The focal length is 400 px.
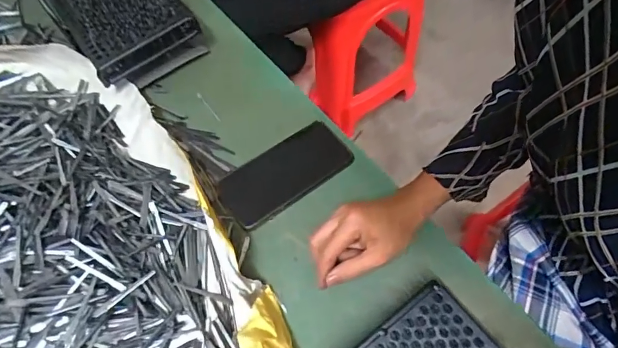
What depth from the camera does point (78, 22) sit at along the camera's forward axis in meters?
0.549

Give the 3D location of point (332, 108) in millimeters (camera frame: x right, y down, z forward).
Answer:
(67, -186, 1138)

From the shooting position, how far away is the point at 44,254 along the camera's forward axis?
0.409m

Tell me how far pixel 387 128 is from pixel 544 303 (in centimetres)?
88.0

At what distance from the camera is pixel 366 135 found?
1.258m

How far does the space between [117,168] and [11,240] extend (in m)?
0.128

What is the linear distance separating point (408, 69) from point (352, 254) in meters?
0.940

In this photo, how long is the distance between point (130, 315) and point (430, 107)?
45.46 inches

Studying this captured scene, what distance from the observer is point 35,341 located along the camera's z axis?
37.8 centimetres

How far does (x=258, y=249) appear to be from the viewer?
45.5cm

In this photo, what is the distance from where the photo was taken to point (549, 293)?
0.450 metres

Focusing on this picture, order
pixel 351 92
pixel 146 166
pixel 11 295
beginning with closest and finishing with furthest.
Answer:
pixel 11 295 < pixel 146 166 < pixel 351 92

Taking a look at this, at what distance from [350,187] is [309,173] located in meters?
0.054

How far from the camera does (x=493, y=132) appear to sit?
1.392 ft

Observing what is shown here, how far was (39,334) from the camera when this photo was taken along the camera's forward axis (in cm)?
38.0

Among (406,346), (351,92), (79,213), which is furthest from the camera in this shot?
(351,92)

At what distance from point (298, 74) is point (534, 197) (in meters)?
0.780

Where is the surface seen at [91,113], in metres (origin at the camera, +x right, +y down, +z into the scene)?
(-0.299, -0.084, 0.552)

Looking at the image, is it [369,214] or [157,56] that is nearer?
[369,214]

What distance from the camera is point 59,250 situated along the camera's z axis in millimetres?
411

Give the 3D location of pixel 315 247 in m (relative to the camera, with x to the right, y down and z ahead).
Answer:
(0.007, 0.077, 0.422)

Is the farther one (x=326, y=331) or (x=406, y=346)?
(x=326, y=331)

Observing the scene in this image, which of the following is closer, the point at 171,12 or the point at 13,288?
the point at 13,288
